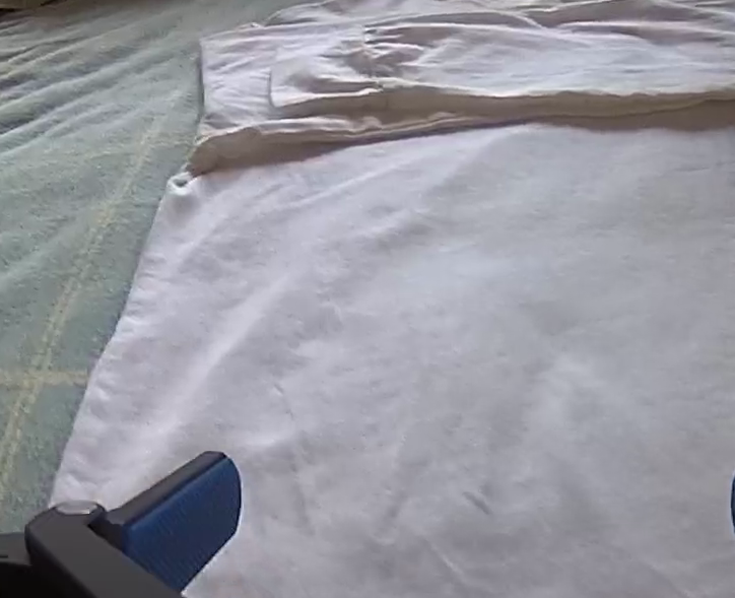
Distance from camera: which is greater, the surface at 302,1 or the surface at 646,62? Answer in a sentence. -> I'd go with the surface at 302,1.
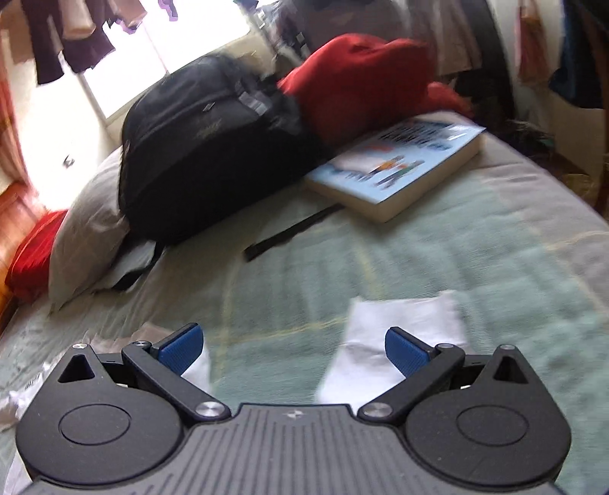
Distance from camera: which is greater, the surface at 401,120 or the surface at 253,341? Answer in a sentence. -> I'd go with the surface at 401,120.
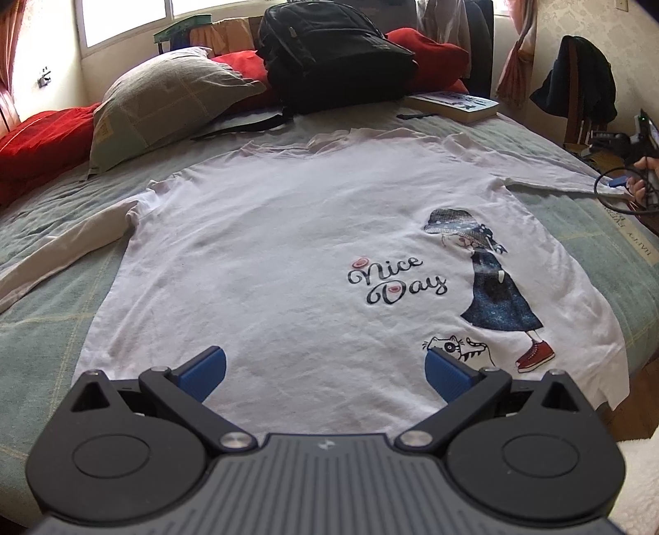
Distance from camera: which is greater, the surface at 263,293 or the surface at 248,247? Answer in a sentence. -> I'd go with the surface at 248,247.
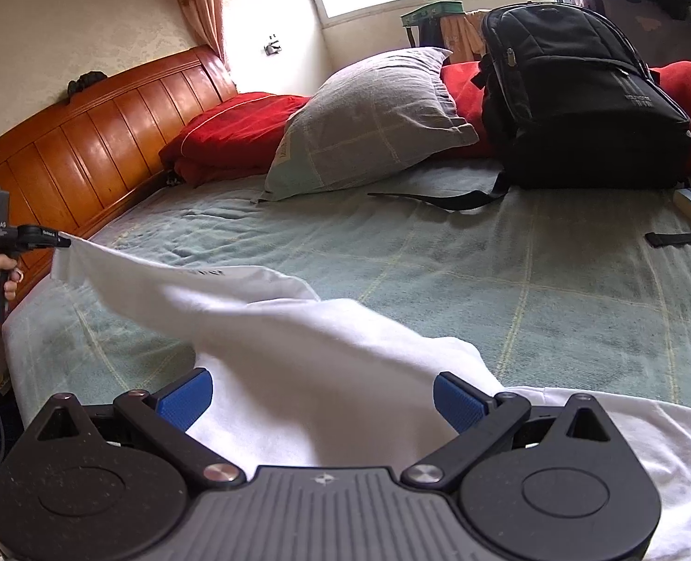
Distance from camera: which is greater, the surface at 513,344 or the surface at 387,192? Answer in a sentence. -> I'd go with the surface at 387,192.
